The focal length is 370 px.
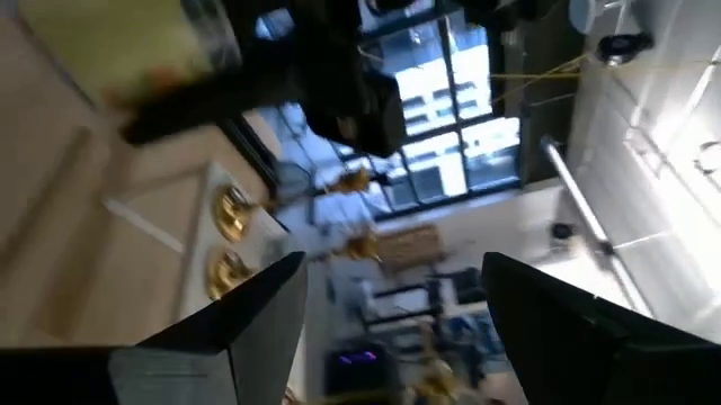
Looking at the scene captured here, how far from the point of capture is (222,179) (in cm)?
41.3

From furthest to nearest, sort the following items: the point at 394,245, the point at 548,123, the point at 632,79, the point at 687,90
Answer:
the point at 394,245 → the point at 548,123 → the point at 632,79 → the point at 687,90

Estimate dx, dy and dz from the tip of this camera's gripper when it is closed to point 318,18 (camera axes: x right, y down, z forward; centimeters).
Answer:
(-3.0, -9.0, 3.1)

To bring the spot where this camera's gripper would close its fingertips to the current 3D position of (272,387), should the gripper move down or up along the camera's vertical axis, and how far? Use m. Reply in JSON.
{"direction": "down", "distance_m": 0.021}

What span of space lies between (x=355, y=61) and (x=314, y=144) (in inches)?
163.60

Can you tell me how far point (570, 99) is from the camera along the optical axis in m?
4.655

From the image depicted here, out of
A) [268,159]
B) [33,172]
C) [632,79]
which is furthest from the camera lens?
[632,79]

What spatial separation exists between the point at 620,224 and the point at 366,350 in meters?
3.334

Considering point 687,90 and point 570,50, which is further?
point 570,50

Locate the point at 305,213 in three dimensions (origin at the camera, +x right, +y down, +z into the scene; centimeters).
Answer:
(-57.4, 9.4, 341.3)

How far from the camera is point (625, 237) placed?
4.176 metres

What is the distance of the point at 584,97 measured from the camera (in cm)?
438.9

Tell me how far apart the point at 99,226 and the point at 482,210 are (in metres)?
5.724

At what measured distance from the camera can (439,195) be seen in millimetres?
5770

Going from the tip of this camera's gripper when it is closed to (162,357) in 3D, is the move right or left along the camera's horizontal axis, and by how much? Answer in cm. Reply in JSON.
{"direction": "left", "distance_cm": 3.4}

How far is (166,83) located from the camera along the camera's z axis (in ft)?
0.347

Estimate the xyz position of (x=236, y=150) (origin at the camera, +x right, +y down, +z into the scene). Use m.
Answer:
(-0.279, -0.112, 0.772)

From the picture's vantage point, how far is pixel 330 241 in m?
3.857

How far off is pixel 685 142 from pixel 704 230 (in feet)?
2.410

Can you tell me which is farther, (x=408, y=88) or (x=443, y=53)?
(x=408, y=88)

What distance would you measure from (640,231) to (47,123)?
4.763 m

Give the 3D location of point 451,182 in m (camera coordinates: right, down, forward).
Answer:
(1.283, -0.312, 5.601)

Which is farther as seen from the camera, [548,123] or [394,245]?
[394,245]

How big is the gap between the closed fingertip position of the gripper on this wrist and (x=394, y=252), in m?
6.097

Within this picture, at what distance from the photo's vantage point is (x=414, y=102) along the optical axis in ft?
15.265

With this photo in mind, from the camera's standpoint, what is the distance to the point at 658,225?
3539mm

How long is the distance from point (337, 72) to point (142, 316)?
1.474 ft
